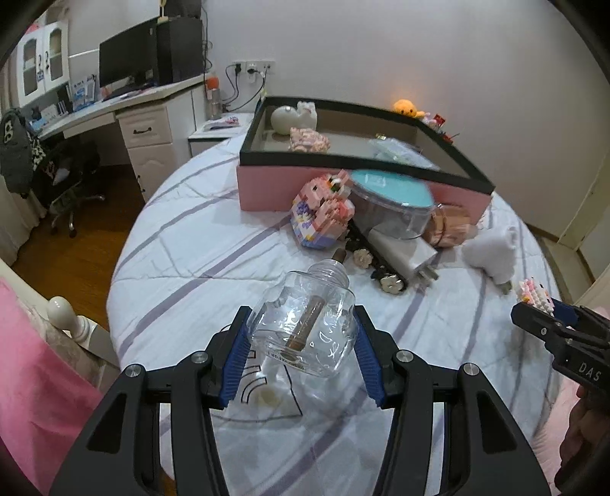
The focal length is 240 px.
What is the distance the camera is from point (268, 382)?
0.371ft

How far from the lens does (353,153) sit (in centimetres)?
30.7

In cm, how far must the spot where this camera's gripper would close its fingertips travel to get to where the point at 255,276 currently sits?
4.5

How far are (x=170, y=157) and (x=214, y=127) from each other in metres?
0.286

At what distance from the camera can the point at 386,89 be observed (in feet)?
3.422

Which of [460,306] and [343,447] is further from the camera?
[460,306]

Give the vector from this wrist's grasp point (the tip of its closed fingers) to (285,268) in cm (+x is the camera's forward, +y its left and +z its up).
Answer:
(3.7, 1.0, 2.2)

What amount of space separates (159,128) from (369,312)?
42.90 inches

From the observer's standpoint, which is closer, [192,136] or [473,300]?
[473,300]

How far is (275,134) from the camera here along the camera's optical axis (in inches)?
13.01

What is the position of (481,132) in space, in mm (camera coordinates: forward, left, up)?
(1078, -1237, 803)

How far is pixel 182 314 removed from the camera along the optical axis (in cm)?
13.4

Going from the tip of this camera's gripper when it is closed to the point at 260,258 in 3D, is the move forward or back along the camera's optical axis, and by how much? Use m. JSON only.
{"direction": "forward", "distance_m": 0.041}

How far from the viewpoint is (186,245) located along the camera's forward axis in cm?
17.2

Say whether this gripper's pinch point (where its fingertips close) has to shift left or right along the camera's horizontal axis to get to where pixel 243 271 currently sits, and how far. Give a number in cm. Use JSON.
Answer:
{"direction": "left", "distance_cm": 3.9}

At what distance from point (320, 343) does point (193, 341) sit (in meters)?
0.080

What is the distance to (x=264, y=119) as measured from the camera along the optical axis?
0.308 meters

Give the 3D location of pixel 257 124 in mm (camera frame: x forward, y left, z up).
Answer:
(256, 51, 156)

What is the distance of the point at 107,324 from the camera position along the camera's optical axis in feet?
2.471

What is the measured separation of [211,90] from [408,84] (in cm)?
111.1

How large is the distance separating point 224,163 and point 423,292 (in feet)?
0.829

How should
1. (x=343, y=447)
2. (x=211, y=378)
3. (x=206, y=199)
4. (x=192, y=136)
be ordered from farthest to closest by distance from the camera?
(x=192, y=136), (x=206, y=199), (x=343, y=447), (x=211, y=378)

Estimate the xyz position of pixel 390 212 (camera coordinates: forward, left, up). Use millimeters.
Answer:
(159, -66, 28)

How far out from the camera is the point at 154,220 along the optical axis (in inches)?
7.44

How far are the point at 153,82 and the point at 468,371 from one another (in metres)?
1.449

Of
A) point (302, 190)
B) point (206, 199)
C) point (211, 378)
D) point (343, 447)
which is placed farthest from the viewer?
point (206, 199)

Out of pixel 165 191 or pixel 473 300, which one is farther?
pixel 165 191
